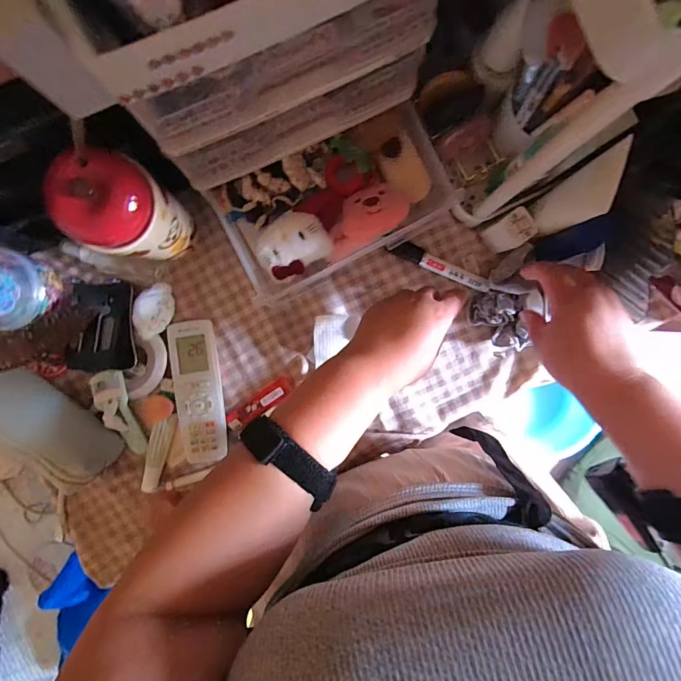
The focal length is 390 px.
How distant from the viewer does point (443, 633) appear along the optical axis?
162mm

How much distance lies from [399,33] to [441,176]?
0.146 meters

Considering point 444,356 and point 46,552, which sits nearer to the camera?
point 444,356

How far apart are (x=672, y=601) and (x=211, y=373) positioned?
41.1cm

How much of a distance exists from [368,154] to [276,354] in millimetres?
241

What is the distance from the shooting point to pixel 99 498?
18.62 inches

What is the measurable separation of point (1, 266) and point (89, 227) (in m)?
0.160

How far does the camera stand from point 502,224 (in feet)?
1.355

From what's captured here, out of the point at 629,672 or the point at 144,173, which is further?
the point at 144,173

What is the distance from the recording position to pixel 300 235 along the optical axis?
39.3 centimetres

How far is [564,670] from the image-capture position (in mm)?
145

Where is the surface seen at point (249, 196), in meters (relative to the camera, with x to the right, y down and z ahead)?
(-0.093, -0.148, 0.401)

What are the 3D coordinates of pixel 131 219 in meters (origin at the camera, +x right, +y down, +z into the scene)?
(-0.172, -0.100, 0.322)

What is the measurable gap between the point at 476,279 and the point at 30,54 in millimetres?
408

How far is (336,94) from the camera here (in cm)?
33.1

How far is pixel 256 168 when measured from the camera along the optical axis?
380mm

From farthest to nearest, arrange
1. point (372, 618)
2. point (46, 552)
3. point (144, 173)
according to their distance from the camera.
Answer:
point (46, 552), point (144, 173), point (372, 618)

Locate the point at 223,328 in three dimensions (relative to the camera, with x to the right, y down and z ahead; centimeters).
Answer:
(-13.9, -1.5, 46.2)

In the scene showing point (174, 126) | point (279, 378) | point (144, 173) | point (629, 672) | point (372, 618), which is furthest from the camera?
point (279, 378)

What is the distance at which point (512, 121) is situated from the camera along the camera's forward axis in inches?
14.21

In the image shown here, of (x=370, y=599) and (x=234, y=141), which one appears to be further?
(x=234, y=141)

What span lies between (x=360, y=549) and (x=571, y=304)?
249 millimetres

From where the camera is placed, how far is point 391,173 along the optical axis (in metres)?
0.413
